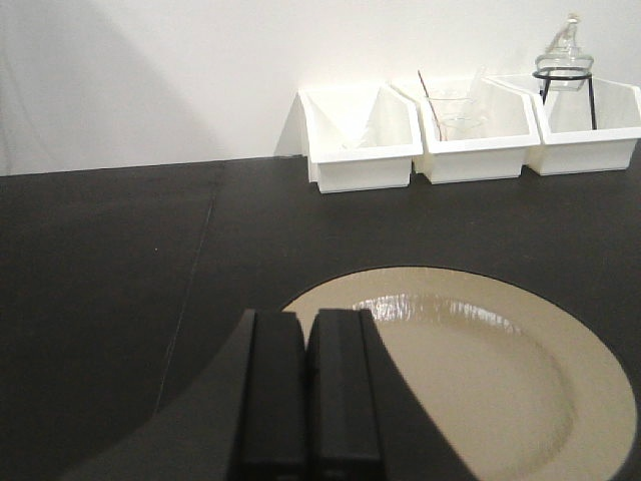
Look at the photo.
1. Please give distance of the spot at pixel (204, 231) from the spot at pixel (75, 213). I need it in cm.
~21.2 cm.
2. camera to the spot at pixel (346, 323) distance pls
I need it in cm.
~10.7 cm.
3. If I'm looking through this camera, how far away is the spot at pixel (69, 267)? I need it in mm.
~553 mm.
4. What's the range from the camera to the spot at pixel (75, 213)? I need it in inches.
~27.3 in.
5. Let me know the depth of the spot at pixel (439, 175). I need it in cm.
~70.7 cm.
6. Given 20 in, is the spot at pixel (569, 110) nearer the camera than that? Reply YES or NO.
NO.
